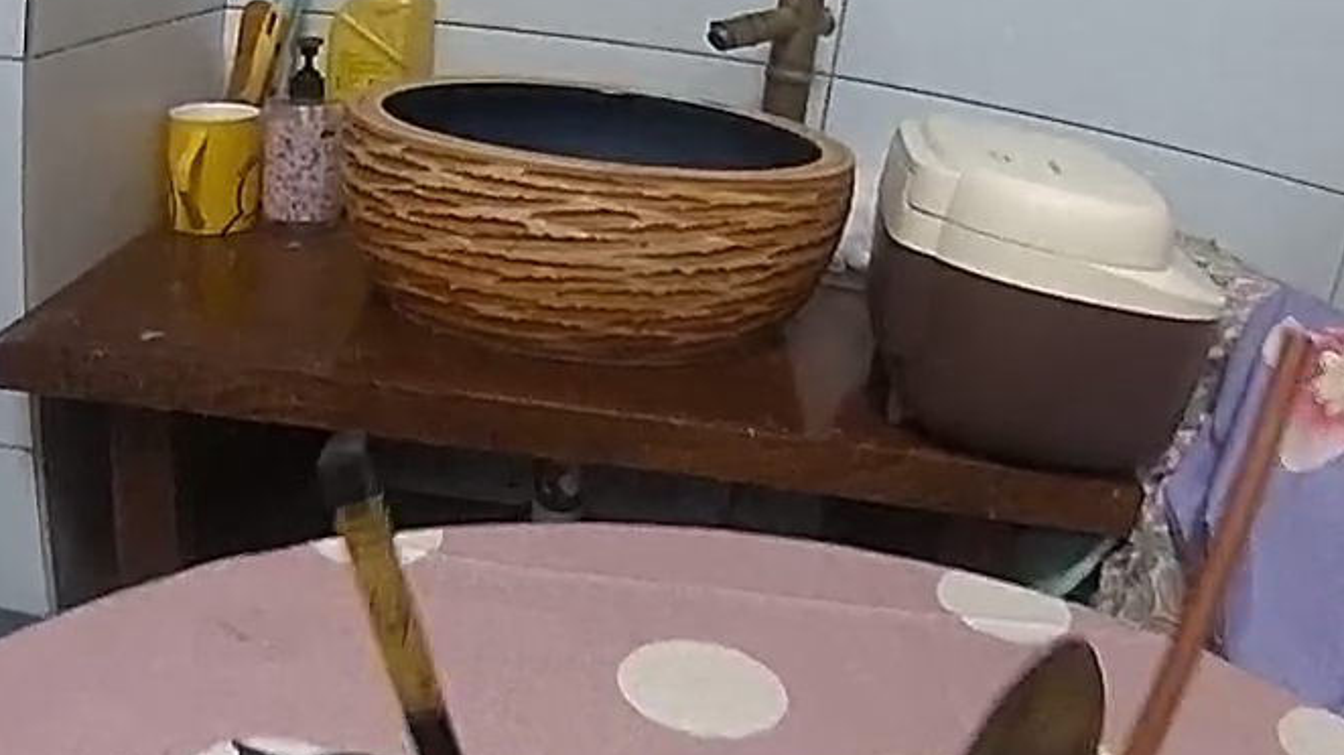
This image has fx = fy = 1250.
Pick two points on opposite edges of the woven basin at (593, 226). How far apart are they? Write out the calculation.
True span ≈ 34.9 cm
Edges: (339, 194), (831, 256)
Apparent span = sqrt((831 - 339)^2 + (256 - 194)^2) = 496 px
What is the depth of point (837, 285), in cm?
107.6
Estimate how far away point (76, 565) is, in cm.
94.1
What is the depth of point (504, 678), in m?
0.508
